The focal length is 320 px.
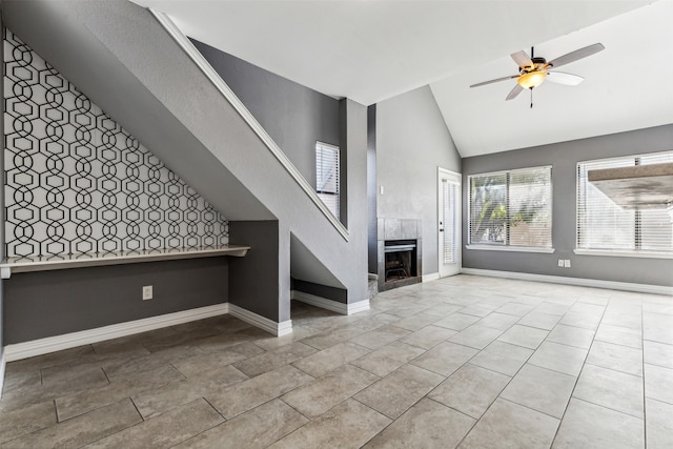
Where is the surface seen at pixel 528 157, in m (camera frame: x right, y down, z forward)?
(3.47, -1.22, 5.79)

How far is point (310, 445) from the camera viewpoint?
1451 mm

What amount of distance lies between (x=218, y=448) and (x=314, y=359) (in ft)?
3.32

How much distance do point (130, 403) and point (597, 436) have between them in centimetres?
240

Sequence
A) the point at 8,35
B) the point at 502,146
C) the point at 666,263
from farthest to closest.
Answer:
1. the point at 502,146
2. the point at 666,263
3. the point at 8,35

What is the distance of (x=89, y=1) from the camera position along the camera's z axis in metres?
1.80

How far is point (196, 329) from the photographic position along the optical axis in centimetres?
297

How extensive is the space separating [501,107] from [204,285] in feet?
17.2

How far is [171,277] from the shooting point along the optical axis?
309 centimetres

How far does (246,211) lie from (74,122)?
4.83 feet

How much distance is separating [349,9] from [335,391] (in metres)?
2.45

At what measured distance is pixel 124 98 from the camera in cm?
229

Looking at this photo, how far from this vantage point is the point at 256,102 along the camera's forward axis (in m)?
3.33

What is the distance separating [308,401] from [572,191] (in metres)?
5.58

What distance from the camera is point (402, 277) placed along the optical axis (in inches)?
206

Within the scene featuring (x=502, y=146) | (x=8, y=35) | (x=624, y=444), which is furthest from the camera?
(x=502, y=146)

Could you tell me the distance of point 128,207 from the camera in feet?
9.14

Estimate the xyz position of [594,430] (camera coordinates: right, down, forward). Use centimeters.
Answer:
(127, 102, 158)

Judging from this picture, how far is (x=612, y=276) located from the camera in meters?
5.00

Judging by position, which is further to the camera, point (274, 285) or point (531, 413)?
point (274, 285)

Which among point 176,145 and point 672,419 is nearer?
point 672,419

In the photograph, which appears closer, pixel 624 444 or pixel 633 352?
pixel 624 444

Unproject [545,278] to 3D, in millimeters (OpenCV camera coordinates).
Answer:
(3650, 938, 5598)
